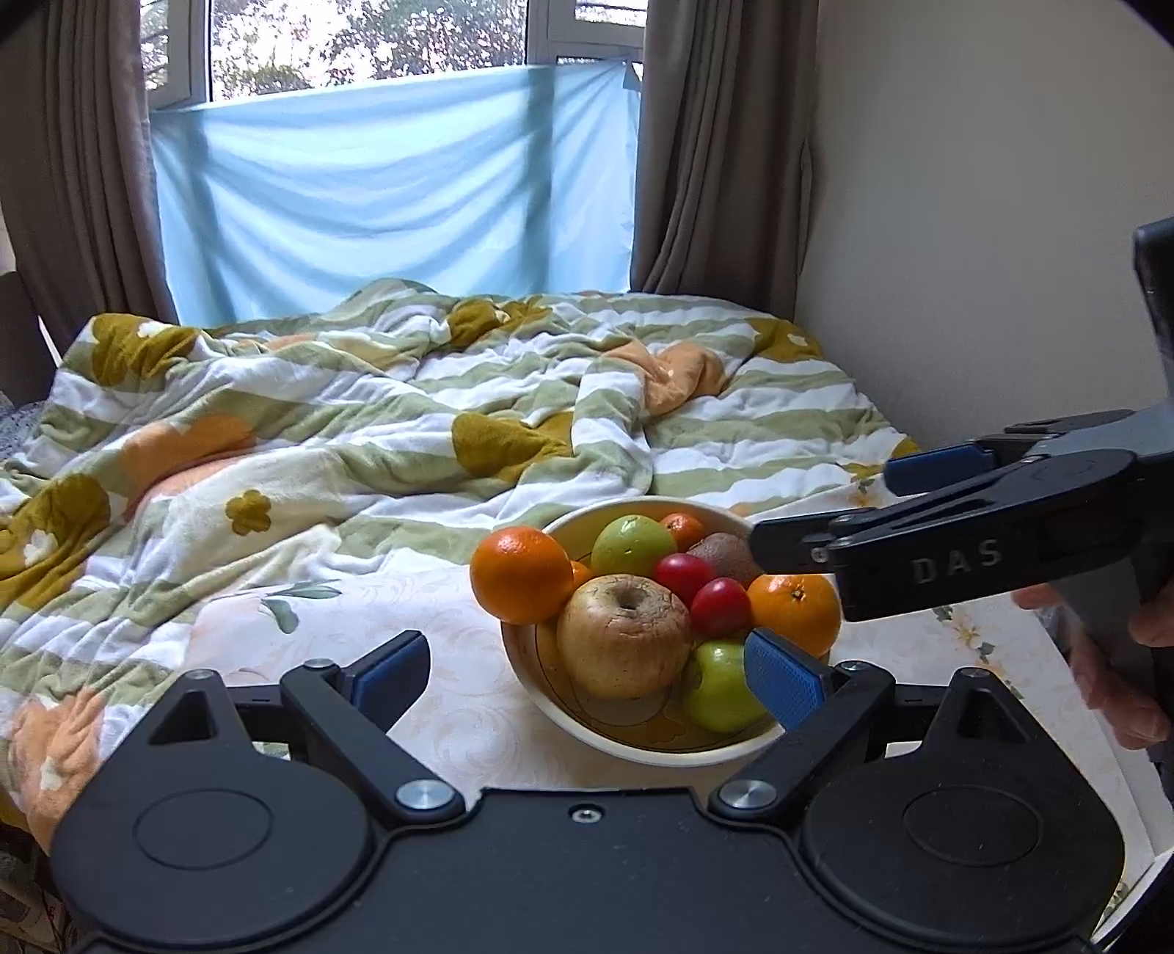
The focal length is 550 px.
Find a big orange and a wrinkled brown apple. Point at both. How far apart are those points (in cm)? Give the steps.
Big orange: pixel (522, 572), depth ≈ 27.3 cm
Wrinkled brown apple: pixel (623, 634), depth ≈ 25.5 cm
Gap across the image ≈ 5.7 cm
Depth gap = 27.3 − 25.5 = 1.8 cm
Distance = √(gap across the image² + depth gap²) = √(5.7² + 1.8²) = 6.0 cm
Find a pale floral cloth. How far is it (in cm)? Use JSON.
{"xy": [367, 608], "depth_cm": 33.5}
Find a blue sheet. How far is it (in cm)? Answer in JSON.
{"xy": [388, 184], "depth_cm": 111.9}
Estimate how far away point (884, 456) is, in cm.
76.5
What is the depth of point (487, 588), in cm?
27.1
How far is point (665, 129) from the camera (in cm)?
105.1
